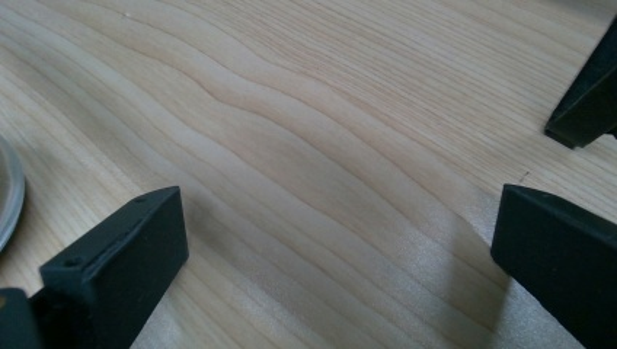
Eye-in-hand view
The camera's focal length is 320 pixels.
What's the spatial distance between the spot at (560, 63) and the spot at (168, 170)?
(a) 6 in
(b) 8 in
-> b
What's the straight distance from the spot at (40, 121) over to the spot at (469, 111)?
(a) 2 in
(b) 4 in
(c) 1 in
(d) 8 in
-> d
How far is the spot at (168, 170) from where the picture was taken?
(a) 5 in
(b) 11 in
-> a
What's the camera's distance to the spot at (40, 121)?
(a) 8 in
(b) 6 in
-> b
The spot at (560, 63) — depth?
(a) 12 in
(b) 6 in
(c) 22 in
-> b
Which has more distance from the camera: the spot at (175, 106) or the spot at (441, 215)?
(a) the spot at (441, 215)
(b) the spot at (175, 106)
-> b
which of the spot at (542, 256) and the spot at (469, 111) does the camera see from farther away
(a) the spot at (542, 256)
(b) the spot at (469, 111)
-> b
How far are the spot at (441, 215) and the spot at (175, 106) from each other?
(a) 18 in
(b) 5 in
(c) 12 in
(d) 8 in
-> b
